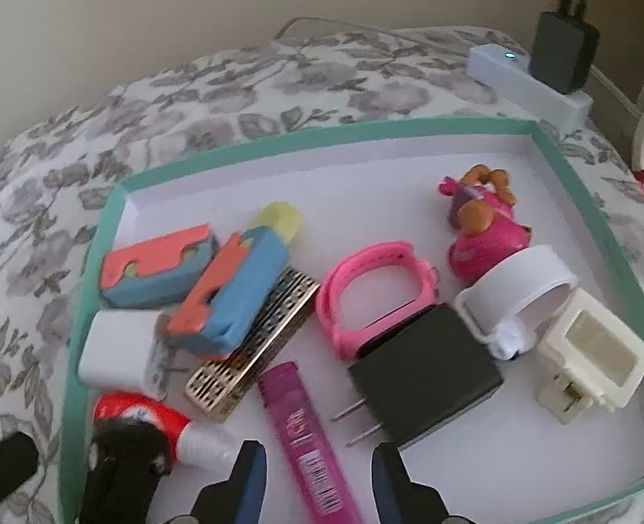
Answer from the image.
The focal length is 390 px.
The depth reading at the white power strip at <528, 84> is twenty-eight centimetres.
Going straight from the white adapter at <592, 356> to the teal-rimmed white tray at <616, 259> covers seven centimetres.
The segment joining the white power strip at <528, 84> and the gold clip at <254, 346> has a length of thirty centimetres.
